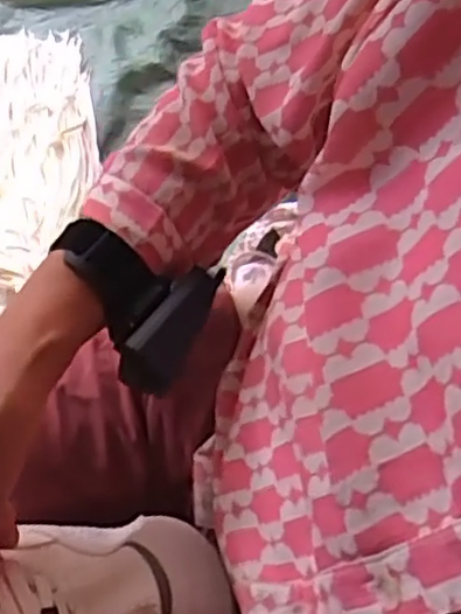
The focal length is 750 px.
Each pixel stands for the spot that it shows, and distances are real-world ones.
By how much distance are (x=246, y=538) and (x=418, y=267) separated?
0.173 m

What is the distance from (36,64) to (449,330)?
93.0cm

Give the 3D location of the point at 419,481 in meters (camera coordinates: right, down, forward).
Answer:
(0.064, 0.059, 0.283)

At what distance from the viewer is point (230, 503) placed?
0.395 metres

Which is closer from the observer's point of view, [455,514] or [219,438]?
[455,514]

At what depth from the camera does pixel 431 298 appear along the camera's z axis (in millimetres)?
270

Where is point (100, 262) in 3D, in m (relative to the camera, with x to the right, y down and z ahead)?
(-0.065, -0.023, 0.370)

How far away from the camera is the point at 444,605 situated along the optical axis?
0.273 metres

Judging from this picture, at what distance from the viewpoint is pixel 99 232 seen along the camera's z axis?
0.376m

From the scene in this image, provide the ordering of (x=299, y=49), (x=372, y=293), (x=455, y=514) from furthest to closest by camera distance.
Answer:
(x=299, y=49) > (x=372, y=293) > (x=455, y=514)

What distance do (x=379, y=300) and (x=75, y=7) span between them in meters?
1.094

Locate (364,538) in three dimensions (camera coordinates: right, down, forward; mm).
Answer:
(47, 83, 295)

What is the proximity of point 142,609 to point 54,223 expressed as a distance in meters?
0.563

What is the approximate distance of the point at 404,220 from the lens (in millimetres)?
297

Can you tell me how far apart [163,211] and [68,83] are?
0.737m

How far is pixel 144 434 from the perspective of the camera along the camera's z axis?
0.463m

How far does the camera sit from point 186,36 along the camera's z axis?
3.781ft

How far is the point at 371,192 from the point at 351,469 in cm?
10.9

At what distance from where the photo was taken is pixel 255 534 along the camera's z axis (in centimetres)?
38.1

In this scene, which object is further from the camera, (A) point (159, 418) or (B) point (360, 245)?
(A) point (159, 418)

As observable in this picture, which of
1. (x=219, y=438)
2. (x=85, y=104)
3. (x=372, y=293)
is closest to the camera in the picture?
(x=372, y=293)

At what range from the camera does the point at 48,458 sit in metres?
0.454
